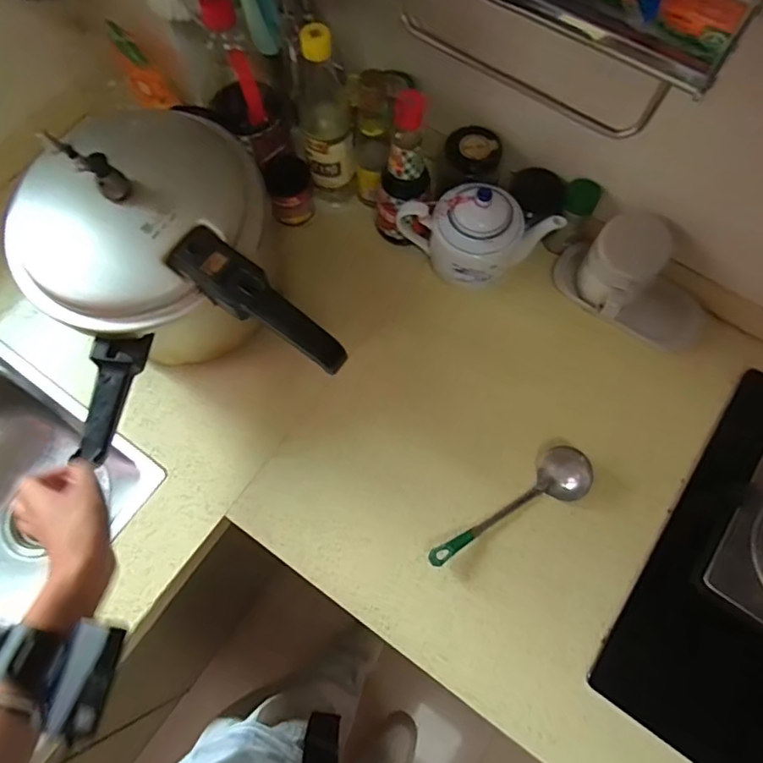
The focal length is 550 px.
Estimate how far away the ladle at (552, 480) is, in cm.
63.4
